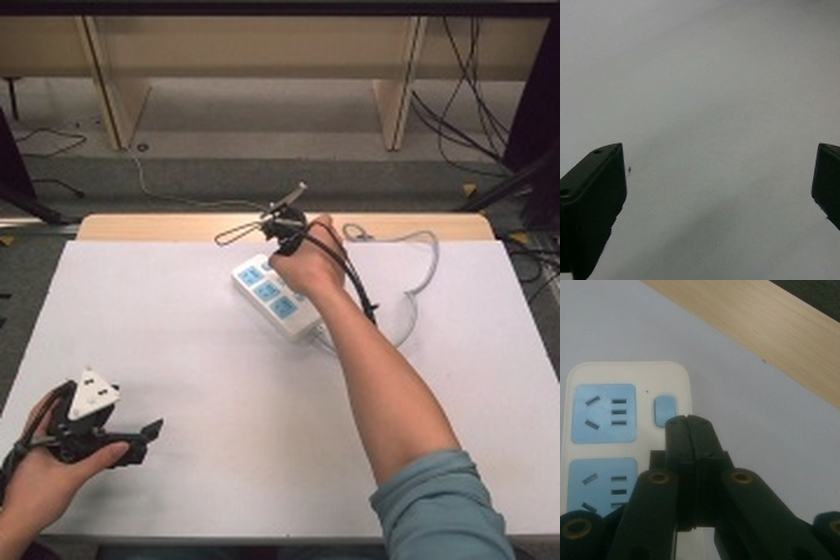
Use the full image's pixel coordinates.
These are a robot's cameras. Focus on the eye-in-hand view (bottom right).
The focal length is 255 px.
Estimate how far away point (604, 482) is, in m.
0.128
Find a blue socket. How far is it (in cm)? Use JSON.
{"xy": [603, 413], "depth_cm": 13.9}
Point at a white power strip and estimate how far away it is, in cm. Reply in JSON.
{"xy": [592, 449], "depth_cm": 13.3}
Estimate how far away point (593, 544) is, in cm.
5.3
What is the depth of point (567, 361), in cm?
18.1
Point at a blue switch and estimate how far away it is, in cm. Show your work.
Position in the image: (665, 409)
Endpoints: (655, 411), (676, 410)
Size in pixels = √((676 − 655)² + (411 − 410)²) = 21 px
True size ≈ 1.2 cm
Depth = focal length × true size / size in pixels = 255 × 1.2 / 21 = 14.6 cm
